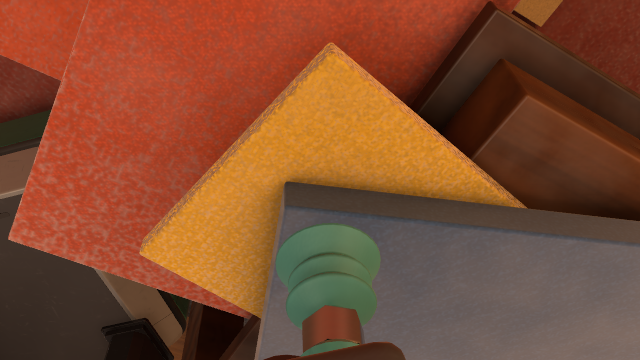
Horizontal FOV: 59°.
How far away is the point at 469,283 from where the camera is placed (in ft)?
1.007

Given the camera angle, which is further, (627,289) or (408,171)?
(627,289)

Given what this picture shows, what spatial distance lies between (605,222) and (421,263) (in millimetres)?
104

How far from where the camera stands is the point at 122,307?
1117 millimetres

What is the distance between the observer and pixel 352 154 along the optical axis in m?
0.279

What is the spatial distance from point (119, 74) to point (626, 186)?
0.981 feet

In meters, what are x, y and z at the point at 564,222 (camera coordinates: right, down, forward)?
(0.130, 0.023, 0.299)

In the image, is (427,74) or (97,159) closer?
(427,74)

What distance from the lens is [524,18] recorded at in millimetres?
1036

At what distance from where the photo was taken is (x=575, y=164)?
1.005ft

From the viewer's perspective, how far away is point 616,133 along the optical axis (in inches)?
12.82

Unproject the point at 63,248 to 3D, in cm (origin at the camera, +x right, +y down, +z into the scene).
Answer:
(-18.9, 5.0, 41.5)

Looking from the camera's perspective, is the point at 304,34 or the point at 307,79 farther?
the point at 304,34

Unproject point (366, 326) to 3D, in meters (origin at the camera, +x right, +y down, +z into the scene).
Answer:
(0.027, 0.084, 0.325)

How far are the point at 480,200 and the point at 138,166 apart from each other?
0.219 m

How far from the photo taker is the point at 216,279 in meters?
0.328

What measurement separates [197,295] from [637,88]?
104.2cm

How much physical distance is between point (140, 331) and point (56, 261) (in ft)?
0.724

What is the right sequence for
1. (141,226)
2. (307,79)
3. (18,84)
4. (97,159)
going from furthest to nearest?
(18,84) → (141,226) → (97,159) → (307,79)

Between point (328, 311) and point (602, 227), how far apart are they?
239 millimetres

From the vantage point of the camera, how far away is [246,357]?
1.538 ft

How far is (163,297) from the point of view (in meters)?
1.211

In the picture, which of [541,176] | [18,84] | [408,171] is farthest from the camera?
[18,84]
